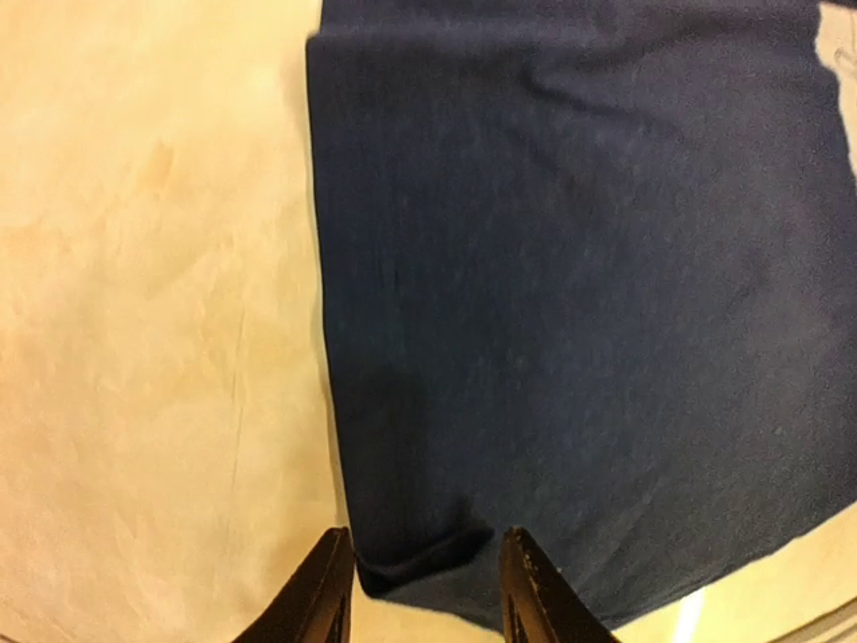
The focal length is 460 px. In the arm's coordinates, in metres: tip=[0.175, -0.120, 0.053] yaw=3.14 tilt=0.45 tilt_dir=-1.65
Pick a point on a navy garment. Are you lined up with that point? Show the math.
Navy garment: at (587, 204)
Spot straight below the gripper: (420, 477)
Gap right in the picture ≈ 0.058 m
Gap up in the picture ≈ 0.092 m
Picture right, in the arm's axes = (cos(yaw), sin(yaw)) = (cos(3.14), sin(3.14)) = (-1.000, 0.002)
Picture up, in the arm's axes = (-sin(yaw), cos(yaw)) = (-0.002, -1.000)
Move = gap right × picture right + gap up × picture up = 0.058 × (-1.000, 0.002) + 0.092 × (-0.002, -1.000) = (-0.058, -0.092) m
Target = tip + move = (0.175, -0.120) + (-0.058, -0.092) = (0.117, -0.212) m
Distance to move = √((-0.058)² + (-0.092)²) = 0.109 m
Lined up (within 0.02 m)? 0.109 ≥ 0.02, so no
